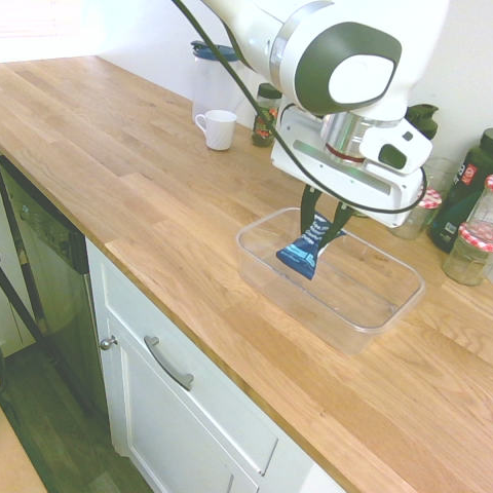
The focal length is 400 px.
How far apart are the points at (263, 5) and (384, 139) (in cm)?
18.9
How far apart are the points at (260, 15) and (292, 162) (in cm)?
19.6
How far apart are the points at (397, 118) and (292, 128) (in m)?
0.132
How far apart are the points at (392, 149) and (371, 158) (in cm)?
2.6
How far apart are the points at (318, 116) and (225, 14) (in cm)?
17.0
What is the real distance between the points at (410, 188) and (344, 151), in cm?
8.5
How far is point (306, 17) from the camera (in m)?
0.360
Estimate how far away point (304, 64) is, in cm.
35.6
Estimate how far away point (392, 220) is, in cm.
49.3
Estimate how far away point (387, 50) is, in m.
0.360
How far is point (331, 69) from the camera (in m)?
0.353
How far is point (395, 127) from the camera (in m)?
0.449
